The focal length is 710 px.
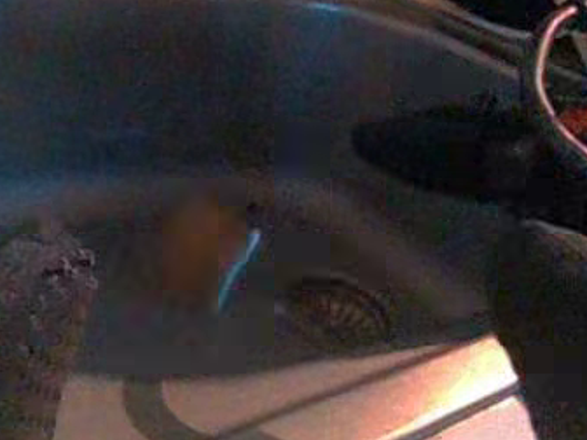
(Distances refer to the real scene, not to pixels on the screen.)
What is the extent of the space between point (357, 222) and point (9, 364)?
525 millimetres

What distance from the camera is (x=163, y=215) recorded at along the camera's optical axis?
1.760 feet

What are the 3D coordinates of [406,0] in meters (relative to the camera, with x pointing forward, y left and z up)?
(0.615, -0.095, 0.188)

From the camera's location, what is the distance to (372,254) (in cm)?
57.3

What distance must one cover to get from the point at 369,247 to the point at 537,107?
0.386 metres

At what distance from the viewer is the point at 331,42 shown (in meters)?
0.562

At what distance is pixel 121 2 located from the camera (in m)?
0.457

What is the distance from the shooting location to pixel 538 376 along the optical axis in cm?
9.5

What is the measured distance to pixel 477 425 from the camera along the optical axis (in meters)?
0.189

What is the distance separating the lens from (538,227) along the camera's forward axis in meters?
0.099

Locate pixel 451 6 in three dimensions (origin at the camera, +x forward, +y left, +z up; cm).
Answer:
(62.7, -13.6, 18.6)

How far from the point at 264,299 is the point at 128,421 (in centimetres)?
35.3

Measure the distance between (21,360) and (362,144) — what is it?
0.208 m

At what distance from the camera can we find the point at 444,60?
54.7 cm

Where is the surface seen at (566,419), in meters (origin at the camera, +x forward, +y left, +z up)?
(0.088, -0.032, -0.024)

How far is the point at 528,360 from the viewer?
3.87 inches

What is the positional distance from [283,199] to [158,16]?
0.629ft

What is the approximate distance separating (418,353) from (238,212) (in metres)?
0.383
